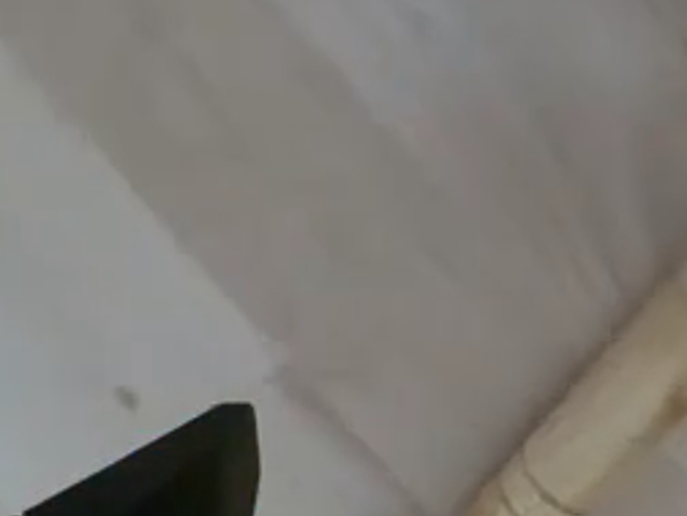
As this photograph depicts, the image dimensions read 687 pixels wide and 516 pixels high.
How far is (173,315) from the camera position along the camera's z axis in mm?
182

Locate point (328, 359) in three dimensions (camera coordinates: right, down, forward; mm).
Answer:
(-2, 19, 170)

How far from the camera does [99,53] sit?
170mm

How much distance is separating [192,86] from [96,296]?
5.1cm

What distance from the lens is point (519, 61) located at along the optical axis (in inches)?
5.48

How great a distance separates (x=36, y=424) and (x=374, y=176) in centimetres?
10.4

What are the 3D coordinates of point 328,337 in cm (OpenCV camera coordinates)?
(-0.2, 1.5, 16.9)

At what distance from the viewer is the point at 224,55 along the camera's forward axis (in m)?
0.160

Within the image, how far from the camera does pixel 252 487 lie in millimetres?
106

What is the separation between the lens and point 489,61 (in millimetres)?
141

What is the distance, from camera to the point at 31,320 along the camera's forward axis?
0.197 metres

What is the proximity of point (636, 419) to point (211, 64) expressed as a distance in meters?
0.096

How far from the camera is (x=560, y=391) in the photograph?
153 millimetres

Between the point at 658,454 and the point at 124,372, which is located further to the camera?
the point at 124,372

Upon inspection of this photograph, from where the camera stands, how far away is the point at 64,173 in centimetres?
18.2

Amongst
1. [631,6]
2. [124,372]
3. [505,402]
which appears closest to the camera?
[631,6]

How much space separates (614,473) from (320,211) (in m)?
0.069

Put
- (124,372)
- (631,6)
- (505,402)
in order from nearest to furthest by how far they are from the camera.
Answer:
(631,6) < (505,402) < (124,372)

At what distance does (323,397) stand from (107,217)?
56mm

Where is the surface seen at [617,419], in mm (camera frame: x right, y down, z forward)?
(46, 27, 143)

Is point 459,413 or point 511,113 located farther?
point 459,413

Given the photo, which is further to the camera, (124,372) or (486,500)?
(124,372)
